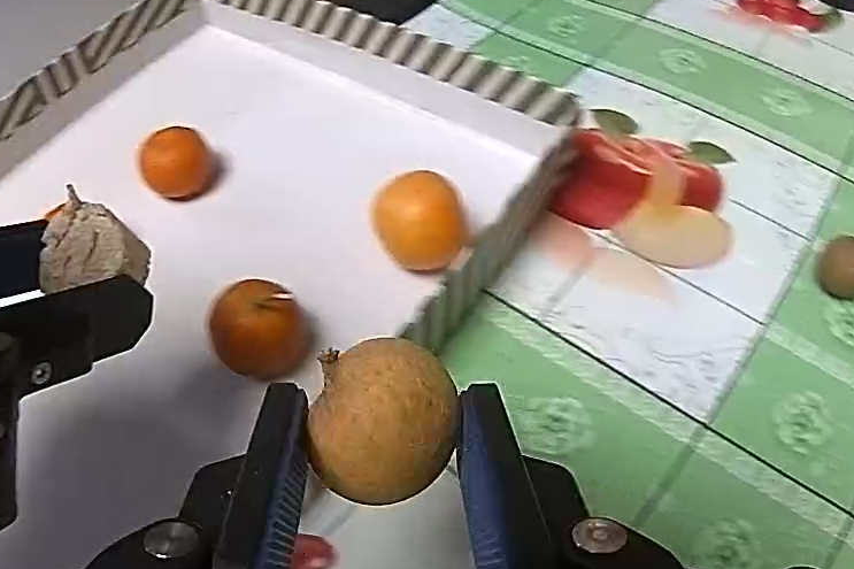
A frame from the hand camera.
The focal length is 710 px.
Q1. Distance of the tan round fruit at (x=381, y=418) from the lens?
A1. 10.6 cm

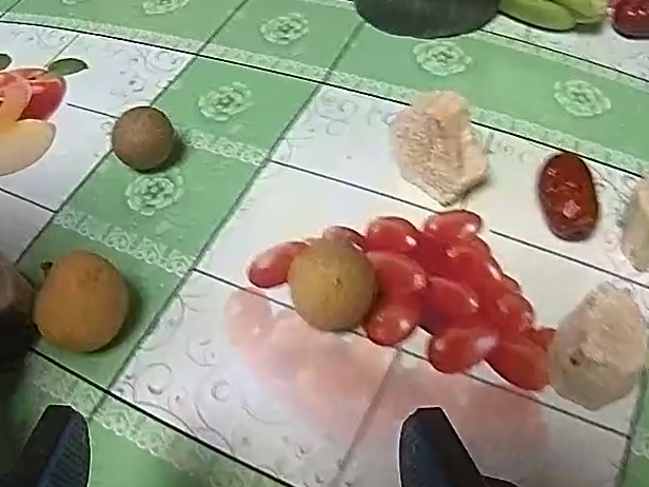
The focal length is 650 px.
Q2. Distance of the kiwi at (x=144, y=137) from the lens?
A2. 21.4 cm

